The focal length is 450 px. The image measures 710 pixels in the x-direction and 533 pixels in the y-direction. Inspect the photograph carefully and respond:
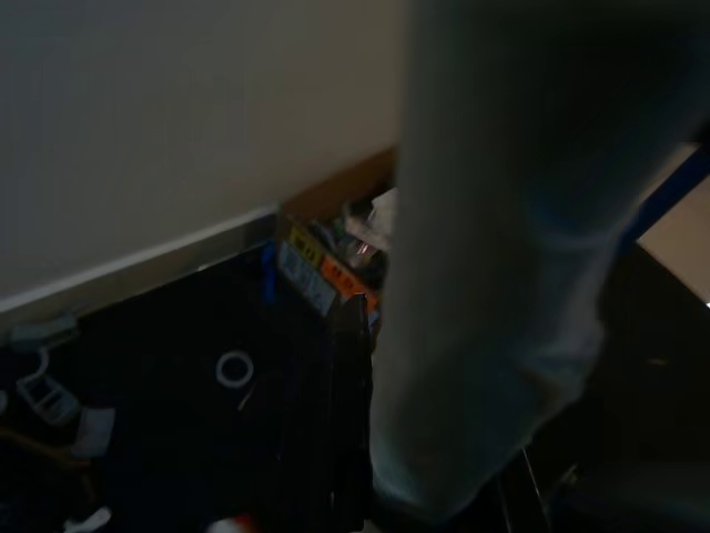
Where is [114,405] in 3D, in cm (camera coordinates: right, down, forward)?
(-34.3, 19.7, 63.1)

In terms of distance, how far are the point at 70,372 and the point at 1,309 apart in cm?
12.1

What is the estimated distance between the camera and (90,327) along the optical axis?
2.230 feet

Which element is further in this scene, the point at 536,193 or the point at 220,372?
the point at 220,372

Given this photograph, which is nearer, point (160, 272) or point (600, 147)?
point (600, 147)

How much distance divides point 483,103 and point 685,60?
0.60 inches

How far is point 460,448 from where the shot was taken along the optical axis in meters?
0.060

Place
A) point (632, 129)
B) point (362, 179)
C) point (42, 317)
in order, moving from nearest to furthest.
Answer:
point (632, 129)
point (42, 317)
point (362, 179)

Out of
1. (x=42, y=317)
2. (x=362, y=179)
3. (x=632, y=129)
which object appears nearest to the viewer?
(x=632, y=129)

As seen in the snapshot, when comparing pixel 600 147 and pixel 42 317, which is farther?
pixel 42 317

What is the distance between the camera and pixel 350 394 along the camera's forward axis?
0.072 m

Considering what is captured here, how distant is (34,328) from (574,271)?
752mm

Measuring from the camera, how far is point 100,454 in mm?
591

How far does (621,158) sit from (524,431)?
3.9 cm

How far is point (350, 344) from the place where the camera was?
0.264 feet

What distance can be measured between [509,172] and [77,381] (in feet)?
2.433

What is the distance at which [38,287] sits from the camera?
23.78 inches

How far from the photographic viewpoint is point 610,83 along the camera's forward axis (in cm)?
3.6

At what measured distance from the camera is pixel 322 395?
7.5 centimetres

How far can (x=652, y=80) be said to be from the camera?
3.5 centimetres

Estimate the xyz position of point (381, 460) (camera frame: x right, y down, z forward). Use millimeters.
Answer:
(3, 28, 65)

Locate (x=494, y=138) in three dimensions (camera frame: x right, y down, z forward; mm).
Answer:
(12, -11, 41)

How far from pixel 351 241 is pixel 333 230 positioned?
3.8 centimetres
